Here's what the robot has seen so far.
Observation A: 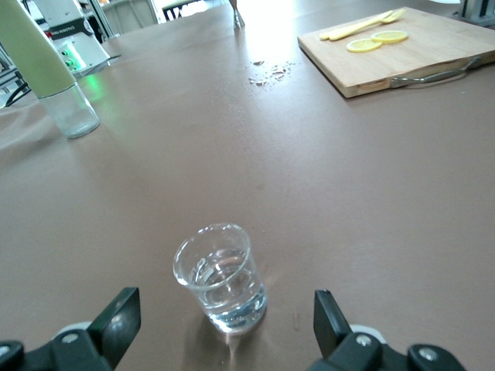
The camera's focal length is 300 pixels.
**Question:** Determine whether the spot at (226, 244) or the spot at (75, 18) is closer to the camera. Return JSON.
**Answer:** {"answer": "spot at (226, 244)"}

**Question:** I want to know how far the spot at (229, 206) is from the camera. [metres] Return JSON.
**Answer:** {"answer_m": 0.302}

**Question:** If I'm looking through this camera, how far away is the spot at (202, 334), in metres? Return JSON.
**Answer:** {"answer_m": 0.206}

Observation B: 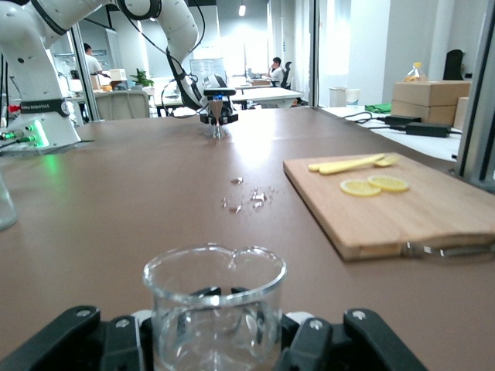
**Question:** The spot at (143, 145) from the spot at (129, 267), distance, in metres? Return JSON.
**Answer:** {"answer_m": 0.654}

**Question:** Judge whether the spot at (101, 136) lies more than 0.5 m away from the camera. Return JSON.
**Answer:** {"answer": true}

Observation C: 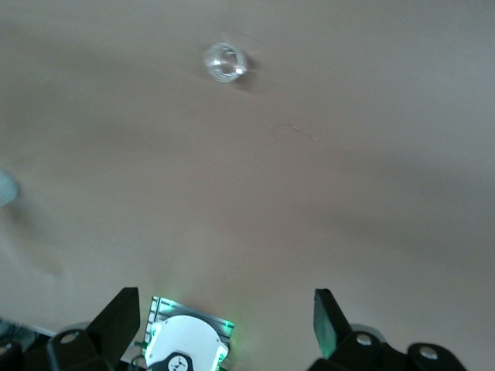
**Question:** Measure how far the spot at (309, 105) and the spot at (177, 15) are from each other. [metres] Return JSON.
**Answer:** {"answer_m": 0.237}

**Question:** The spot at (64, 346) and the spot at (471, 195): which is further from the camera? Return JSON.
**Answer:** {"answer": "spot at (471, 195)"}

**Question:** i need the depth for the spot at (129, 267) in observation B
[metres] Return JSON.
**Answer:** {"answer_m": 0.318}

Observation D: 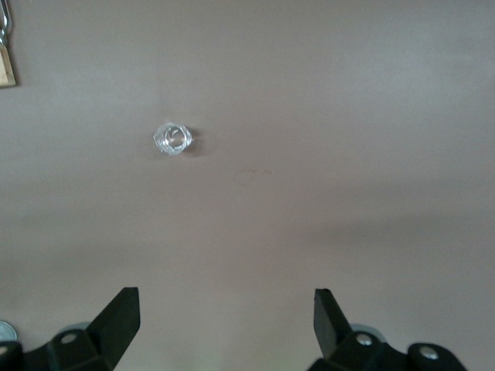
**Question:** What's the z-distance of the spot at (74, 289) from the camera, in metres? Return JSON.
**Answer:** {"answer_m": 0.582}

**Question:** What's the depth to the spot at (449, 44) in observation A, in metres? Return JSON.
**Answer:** {"answer_m": 0.434}

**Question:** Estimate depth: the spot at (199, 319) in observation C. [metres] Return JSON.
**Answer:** {"answer_m": 0.670}

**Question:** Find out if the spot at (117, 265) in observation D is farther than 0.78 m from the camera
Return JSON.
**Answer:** {"answer": false}

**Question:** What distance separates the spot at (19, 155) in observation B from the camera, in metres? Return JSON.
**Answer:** {"answer_m": 0.879}

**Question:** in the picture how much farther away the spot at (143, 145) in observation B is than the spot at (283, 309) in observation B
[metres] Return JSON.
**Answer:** {"answer_m": 0.658}

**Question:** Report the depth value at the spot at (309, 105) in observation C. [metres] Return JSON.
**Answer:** {"answer_m": 0.461}

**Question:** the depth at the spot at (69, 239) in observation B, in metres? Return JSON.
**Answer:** {"answer_m": 0.385}

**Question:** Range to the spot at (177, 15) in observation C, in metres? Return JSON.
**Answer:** {"answer_m": 0.437}

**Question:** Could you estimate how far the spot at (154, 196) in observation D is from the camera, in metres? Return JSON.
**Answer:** {"answer_m": 0.544}

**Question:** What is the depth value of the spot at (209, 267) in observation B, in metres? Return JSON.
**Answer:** {"answer_m": 0.170}

